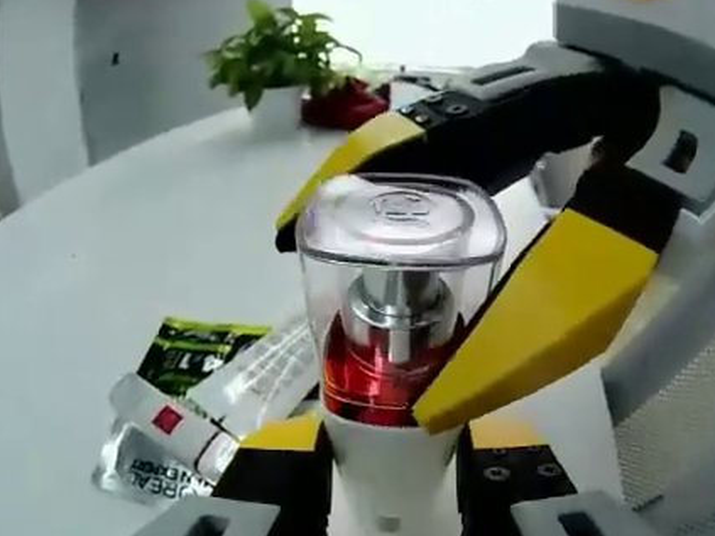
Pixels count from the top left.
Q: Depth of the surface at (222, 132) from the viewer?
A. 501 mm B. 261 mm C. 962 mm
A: C
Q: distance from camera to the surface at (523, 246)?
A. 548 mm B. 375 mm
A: B
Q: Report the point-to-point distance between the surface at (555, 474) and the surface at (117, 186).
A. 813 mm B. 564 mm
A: A
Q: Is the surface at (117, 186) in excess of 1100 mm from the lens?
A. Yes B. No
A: B
